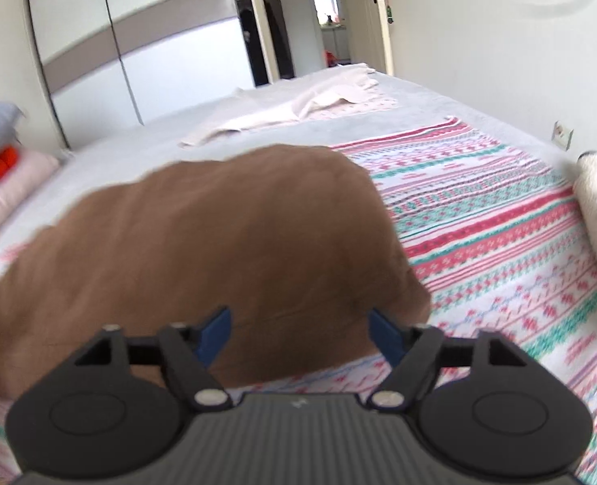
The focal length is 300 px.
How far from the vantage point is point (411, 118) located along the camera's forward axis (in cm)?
65.9

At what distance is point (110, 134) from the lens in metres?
1.750

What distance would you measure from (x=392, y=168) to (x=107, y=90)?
2.044m

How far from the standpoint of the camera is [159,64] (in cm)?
153.5

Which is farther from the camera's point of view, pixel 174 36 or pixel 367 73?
pixel 174 36

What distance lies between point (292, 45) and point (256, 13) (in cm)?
159.7

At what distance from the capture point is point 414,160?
0.466 m

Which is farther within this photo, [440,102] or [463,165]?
[440,102]

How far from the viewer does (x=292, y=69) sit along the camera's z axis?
118.61 inches

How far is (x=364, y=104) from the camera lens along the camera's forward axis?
753 millimetres

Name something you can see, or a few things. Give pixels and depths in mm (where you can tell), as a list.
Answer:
- pale pink garment (295, 109): 774 mm
- patterned blanket (498, 230)
- white wardrobe (154, 60): 1512 mm
- open doorway (332, 24)
- grey bed sheet (174, 125): 1079 mm

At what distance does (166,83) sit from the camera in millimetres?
1632

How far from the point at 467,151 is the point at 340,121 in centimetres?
32.5

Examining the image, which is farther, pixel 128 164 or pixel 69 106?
pixel 69 106

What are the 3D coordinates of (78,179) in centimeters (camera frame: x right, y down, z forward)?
(-80.9, -23.6, 87.3)

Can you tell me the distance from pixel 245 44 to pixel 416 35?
1.027 meters

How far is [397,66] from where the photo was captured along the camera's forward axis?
1.598 metres

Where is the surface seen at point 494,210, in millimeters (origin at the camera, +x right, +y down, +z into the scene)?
(255, -42, 328)
